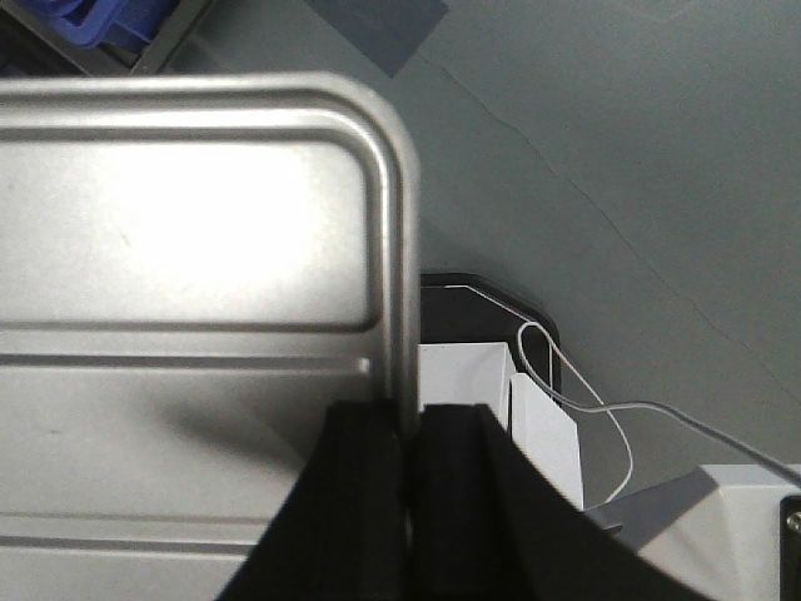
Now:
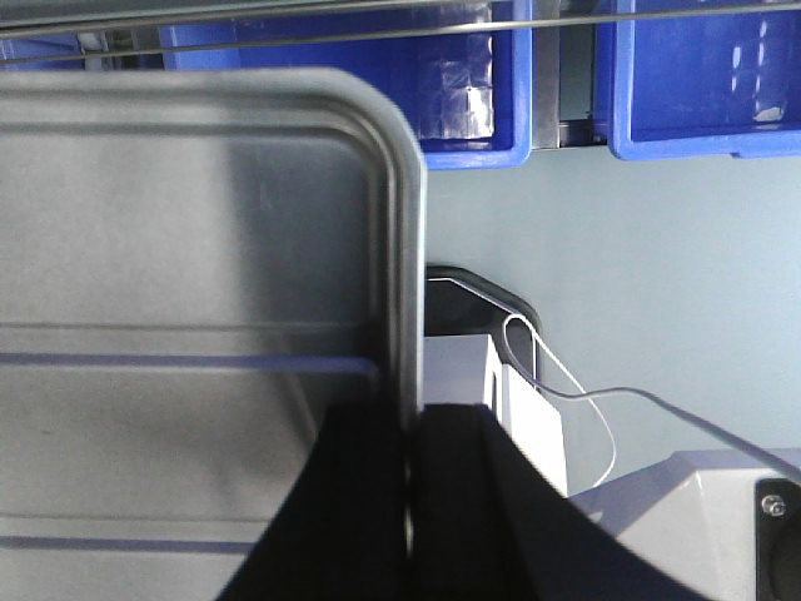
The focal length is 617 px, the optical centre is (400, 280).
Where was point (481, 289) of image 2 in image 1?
[497, 297]
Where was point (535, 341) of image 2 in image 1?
[552, 350]
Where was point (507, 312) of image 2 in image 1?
[523, 320]
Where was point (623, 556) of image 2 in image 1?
on the gripper
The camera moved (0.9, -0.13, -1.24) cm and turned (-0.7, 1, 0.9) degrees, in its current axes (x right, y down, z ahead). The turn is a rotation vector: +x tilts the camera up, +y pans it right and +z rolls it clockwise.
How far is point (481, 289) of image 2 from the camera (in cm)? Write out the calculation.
In image 1: (497, 297)
Lens distortion: small
Without the rotation = (497, 297) rotated by (0.7, -1, -0.9) degrees = (486, 288)
Disparity in x = 486 − 481 = 5 px, too small to triangulate
Estimated depth ≈ 100.1 cm
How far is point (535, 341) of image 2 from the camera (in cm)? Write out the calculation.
In image 1: (552, 350)
Lens distortion: small
Without the rotation = (552, 350) rotated by (0.7, -1, -0.9) degrees = (541, 340)
Disparity in x = 541 − 535 = 6 px, too small to triangulate
Estimated depth ≈ 101.2 cm
